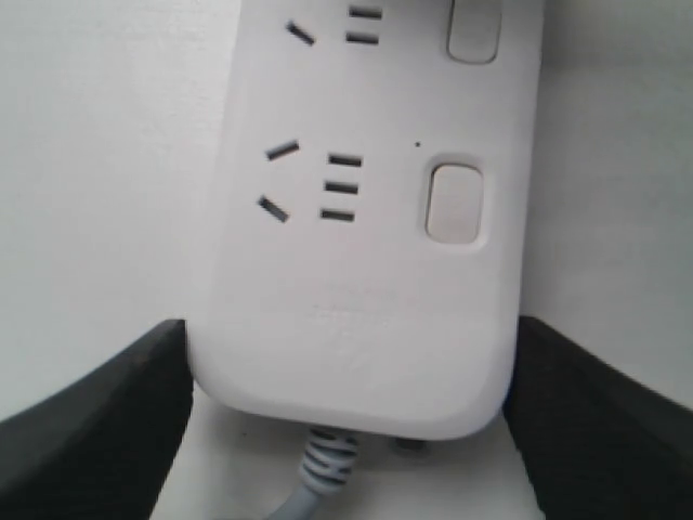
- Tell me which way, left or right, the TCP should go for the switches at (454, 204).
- It's right for the switches at (454, 204).
